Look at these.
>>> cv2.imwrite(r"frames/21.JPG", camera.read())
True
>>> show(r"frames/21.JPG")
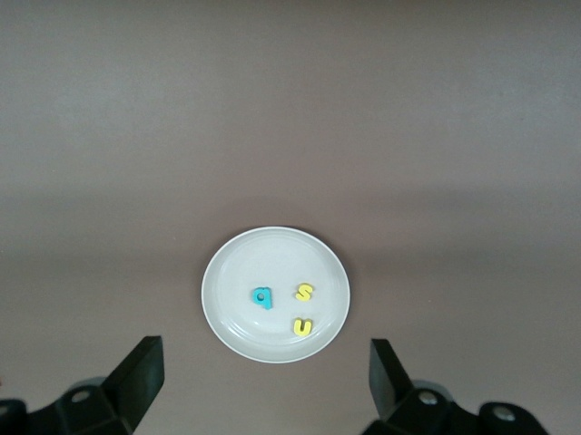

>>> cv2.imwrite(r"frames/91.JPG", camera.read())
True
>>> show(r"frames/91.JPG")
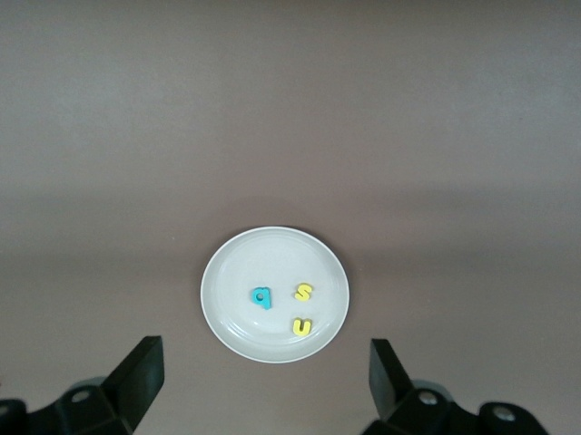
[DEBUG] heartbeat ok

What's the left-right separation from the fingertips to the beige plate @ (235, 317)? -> left 2.6 inches
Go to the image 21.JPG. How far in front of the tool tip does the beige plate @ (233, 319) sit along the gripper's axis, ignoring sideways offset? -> 12.5 inches
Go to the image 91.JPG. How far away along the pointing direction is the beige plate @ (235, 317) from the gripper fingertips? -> 12.5 inches
